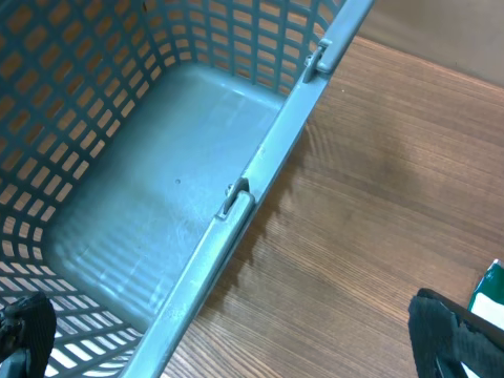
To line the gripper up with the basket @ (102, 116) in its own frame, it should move 174 mm to the left and 38 mm down.
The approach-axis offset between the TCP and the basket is 376 mm.
